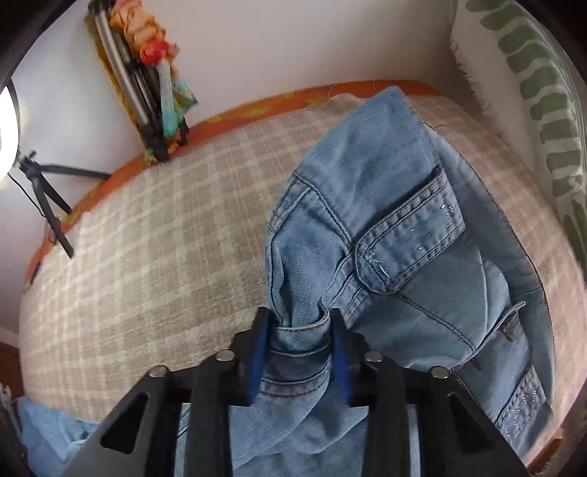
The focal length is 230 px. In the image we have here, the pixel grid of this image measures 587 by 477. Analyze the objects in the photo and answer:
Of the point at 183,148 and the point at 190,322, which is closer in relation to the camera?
the point at 190,322

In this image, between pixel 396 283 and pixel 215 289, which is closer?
pixel 396 283

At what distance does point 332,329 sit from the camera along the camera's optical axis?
9.8 cm

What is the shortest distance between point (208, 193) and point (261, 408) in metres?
0.20

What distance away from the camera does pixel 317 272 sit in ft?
0.38

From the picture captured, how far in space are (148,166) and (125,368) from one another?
10.60 inches

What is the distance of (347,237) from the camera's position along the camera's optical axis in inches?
4.99

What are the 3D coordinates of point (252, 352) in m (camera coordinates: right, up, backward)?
(-0.016, -0.037, -0.078)

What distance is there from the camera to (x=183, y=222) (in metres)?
0.21

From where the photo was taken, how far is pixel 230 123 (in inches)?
10.82

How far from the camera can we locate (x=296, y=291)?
0.11 meters

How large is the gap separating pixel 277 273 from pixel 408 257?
8.9 cm

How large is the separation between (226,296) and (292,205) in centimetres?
9.8

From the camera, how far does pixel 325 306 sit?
0.11 m

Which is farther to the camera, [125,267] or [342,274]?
[125,267]

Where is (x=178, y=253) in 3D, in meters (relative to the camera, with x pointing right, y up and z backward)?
(-0.110, 0.000, -0.193)

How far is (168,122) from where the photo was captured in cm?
22.6

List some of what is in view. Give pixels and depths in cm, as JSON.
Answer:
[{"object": "orange patterned sheet", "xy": [257, 105], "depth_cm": 29.0}]
